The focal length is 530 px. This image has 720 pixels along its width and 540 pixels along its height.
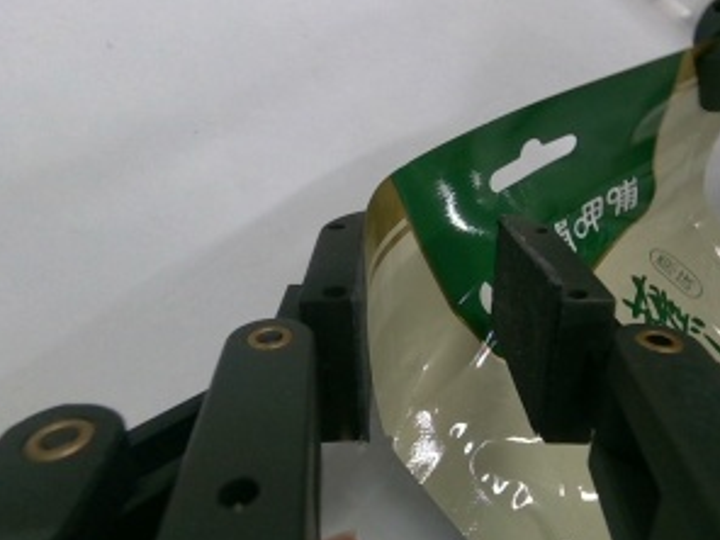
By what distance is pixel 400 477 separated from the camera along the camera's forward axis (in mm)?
113

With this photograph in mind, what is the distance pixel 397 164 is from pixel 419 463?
97 mm

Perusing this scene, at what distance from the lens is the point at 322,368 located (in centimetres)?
8.0

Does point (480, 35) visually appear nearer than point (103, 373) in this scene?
No

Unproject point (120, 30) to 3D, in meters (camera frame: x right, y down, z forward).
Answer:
(-0.075, -0.075, 0.171)

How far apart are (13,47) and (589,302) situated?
0.169 meters

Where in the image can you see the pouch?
[529, 200]

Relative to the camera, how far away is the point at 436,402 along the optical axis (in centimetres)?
11.5

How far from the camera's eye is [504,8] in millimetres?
242

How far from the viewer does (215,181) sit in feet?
0.489

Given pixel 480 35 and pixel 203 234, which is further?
pixel 480 35

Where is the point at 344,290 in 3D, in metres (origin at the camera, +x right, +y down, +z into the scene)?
(-0.002, 0.003, 0.081)

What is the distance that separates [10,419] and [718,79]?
0.175 meters

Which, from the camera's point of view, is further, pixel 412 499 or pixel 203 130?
pixel 203 130

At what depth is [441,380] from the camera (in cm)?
11.7

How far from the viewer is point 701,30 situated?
12.8 centimetres

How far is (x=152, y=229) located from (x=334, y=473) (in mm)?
75

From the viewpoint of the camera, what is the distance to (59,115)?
0.484ft
